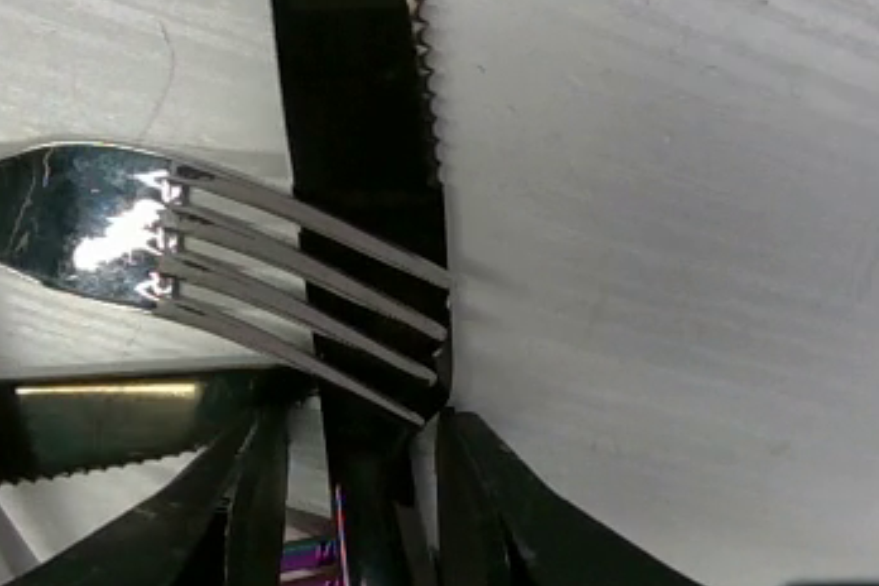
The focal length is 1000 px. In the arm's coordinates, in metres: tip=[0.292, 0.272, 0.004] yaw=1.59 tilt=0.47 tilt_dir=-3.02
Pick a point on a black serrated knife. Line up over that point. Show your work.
Black serrated knife: at (352, 69)
Where the gripper would land: (357, 432)
Error right in the image ≈ 0.000 m
Error up in the image ≈ 0.054 m
Image right, in the arm's axes = (cos(yaw), sin(yaw)) = (cos(1.59), sin(1.59)) = (-0.019, 1.000)
Image up, in the arm's axes = (-sin(yaw), cos(yaw)) = (-1.000, -0.019)
Move = error right * image right + error up * image up = 0.000 * (-0.019, 1.000) + 0.054 * (-1.000, -0.019) = (-0.054, -0.001) m
Goal = tip + move = (0.292, 0.272) + (-0.054, -0.001) = (0.238, 0.271) m
Distance to move = sqrt((-0.054)^2 + (-0.001)^2) = 0.054 m
Lined up before moving (within 0.02 m)? 0.054 >= 0.02, so no
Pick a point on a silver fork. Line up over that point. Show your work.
Silver fork: at (109, 223)
Where the gripper would land: (357, 432)
Error right in the image ≈ -0.034 m
Error up in the image ≈ 0.033 m
Image right, in the arm's axes = (cos(yaw), sin(yaw)) = (cos(1.59), sin(1.59)) = (-0.019, 1.000)
Image up, in the arm's axes = (-sin(yaw), cos(yaw)) = (-1.000, -0.019)
Move = error right * image right + error up * image up = -0.034 * (-0.019, 1.000) + 0.033 * (-1.000, -0.019) = (-0.032, -0.035) m
Goal = tip + move = (0.292, 0.272) + (-0.032, -0.035) = (0.260, 0.237) m
Distance to move = sqrt((-0.032)^2 + (-0.035)^2) = 0.047 m
Lined up before moving (within 0.02 m)? 0.047 >= 0.02, so no
